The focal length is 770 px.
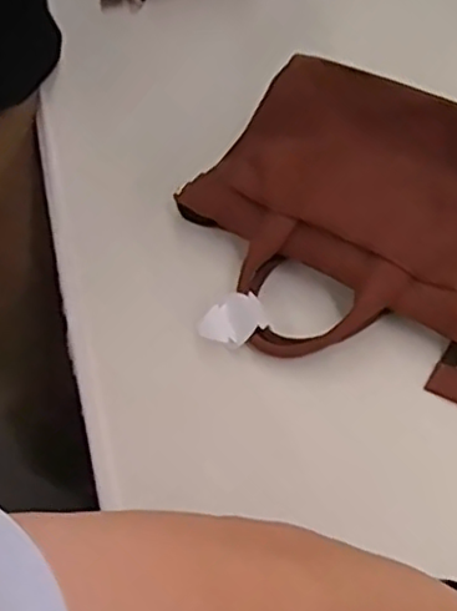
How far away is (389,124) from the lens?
65.6cm

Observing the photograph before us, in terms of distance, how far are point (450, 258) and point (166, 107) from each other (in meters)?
0.325

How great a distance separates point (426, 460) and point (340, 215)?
0.211 meters

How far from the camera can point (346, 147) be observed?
65.5 centimetres

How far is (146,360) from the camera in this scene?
0.646 meters

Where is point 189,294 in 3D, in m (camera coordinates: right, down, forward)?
(-0.034, -0.009, 0.673)

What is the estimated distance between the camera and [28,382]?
106.9cm

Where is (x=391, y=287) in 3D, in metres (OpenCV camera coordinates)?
(0.131, -0.014, 0.630)

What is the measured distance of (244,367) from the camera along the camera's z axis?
0.637 m

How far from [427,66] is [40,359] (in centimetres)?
59.8

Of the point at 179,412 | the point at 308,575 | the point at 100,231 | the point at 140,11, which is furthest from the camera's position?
the point at 140,11

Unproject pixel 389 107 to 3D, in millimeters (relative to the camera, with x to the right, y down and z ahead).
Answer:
(132, -161, 658)

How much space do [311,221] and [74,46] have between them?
1.465 ft

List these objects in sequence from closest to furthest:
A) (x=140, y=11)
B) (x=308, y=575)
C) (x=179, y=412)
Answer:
(x=308, y=575) → (x=179, y=412) → (x=140, y=11)

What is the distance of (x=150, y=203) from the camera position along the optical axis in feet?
2.387

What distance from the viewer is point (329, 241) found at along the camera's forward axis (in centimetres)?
66.6

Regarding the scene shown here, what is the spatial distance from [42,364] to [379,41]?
58.0 cm

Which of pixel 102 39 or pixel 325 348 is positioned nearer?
pixel 325 348

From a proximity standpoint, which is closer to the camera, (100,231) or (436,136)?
(436,136)

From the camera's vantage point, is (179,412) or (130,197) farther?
(130,197)

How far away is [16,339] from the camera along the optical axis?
1022 millimetres

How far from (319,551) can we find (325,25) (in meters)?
0.628

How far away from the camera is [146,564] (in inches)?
10.63
